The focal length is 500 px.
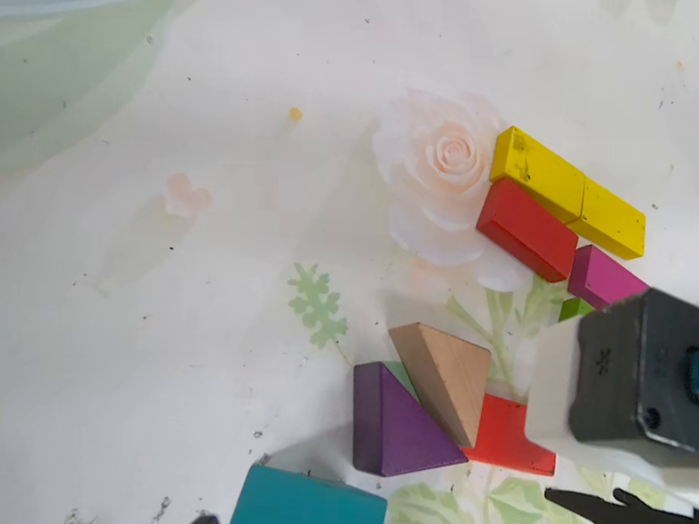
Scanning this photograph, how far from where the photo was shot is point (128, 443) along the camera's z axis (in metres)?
0.20

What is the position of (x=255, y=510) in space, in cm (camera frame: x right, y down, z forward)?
(-3.2, 8.6, 20.1)

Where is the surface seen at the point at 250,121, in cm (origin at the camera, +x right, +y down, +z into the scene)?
(-4.0, -5.8, 23.9)

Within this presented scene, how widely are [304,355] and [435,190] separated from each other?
0.347 feet

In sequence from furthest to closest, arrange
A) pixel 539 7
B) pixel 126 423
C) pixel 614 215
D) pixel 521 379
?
pixel 539 7, pixel 614 215, pixel 521 379, pixel 126 423

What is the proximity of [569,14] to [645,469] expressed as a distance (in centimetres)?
33.2

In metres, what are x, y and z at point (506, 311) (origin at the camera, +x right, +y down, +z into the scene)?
(0.088, 0.026, 0.267)

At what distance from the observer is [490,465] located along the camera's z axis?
245 millimetres

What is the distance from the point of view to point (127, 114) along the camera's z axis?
223 millimetres

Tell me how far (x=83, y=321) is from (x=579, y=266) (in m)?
0.24

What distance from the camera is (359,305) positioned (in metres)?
0.24

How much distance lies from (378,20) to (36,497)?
0.24 metres

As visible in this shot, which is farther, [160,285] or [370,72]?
[370,72]

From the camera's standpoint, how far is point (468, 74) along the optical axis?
11.48 inches

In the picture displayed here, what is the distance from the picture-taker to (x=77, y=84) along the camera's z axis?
220 millimetres

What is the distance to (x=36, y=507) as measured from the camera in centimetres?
18.9

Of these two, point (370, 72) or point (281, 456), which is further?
point (370, 72)

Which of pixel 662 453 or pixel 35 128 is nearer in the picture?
pixel 662 453

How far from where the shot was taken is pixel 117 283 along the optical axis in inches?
8.25

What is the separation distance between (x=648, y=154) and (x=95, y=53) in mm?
343

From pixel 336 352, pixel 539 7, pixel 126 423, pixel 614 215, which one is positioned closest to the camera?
pixel 126 423

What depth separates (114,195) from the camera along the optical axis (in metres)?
0.21

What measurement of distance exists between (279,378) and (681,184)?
33.7 cm
